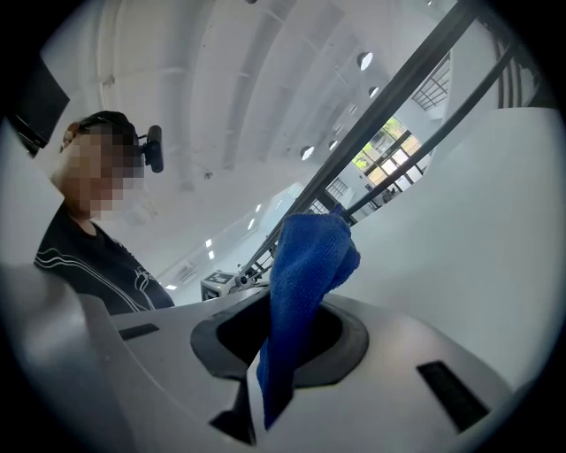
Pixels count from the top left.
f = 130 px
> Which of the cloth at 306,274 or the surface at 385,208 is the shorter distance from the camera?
It's the cloth at 306,274.
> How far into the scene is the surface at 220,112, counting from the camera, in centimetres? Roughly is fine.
235 centimetres.
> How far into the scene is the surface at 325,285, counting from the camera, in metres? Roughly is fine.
Roughly 0.08 metres from the viewpoint.
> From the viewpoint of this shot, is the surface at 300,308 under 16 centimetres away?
yes
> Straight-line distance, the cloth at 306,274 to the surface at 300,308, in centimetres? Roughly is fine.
About 2 centimetres.
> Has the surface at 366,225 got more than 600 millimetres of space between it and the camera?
no
